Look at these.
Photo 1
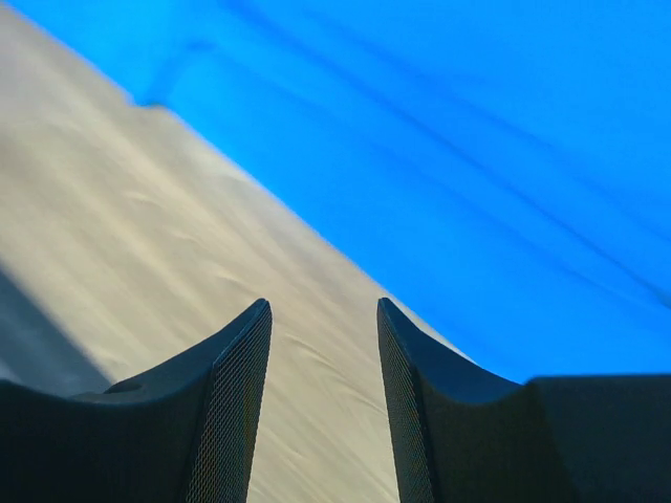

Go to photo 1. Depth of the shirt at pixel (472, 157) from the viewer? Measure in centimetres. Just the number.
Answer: 22.6
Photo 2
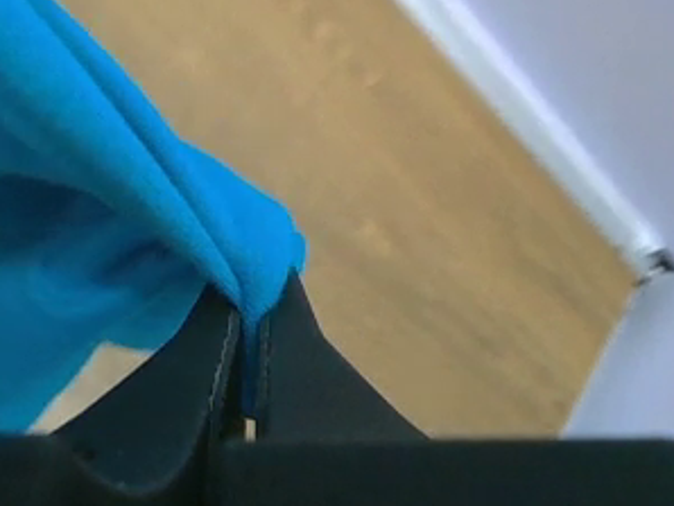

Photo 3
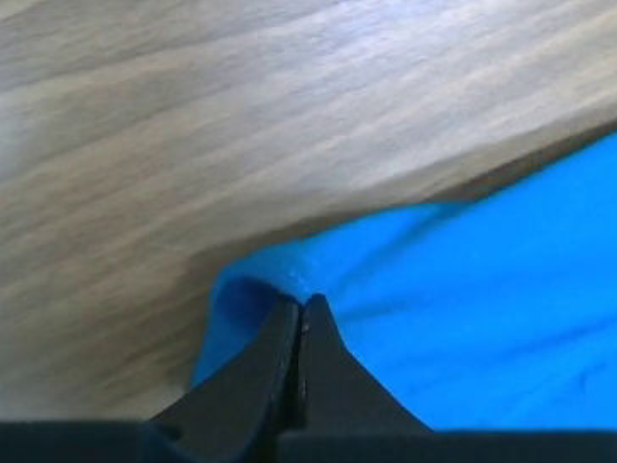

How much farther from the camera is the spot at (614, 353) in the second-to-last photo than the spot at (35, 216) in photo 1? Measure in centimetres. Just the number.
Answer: 28.3
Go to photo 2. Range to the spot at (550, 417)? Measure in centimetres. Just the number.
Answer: 62.2
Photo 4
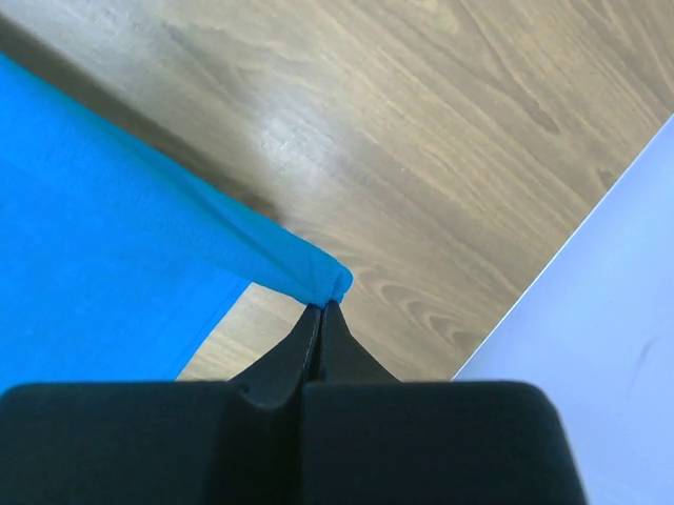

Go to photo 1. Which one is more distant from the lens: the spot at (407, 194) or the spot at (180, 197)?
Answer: spot at (180, 197)
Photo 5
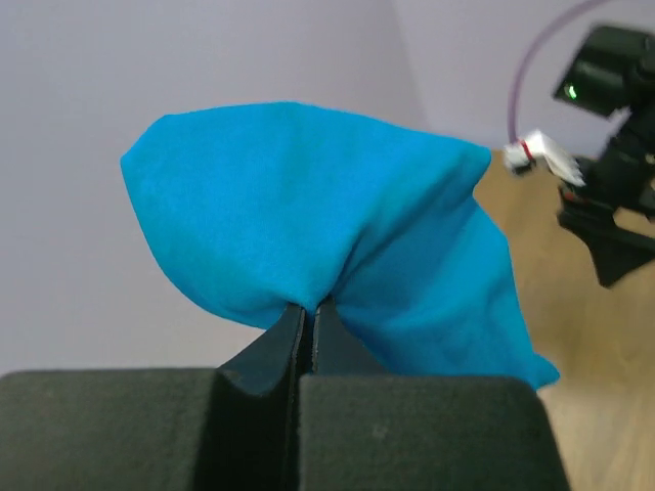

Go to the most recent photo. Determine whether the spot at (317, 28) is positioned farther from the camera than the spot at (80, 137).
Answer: Yes.
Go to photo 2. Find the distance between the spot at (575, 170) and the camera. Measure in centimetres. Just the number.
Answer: 64.7
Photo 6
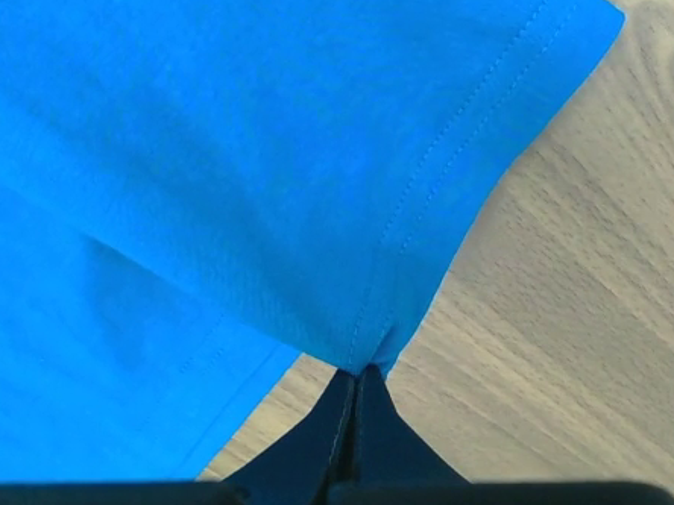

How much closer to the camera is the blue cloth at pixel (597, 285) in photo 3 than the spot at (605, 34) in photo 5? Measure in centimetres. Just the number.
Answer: 16.0
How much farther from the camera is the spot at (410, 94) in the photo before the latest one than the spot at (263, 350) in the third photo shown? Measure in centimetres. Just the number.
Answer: 76.4
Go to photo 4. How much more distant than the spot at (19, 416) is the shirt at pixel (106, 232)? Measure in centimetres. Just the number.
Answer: 19.3
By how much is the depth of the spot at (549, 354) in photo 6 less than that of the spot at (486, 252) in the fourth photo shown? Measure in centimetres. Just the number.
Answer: 11.3
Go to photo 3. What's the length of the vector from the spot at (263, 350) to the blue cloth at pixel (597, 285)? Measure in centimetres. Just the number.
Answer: 12.5
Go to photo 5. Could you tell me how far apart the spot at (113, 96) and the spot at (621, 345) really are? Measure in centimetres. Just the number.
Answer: 73.0
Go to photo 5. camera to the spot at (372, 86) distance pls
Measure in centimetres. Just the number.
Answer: 78.6
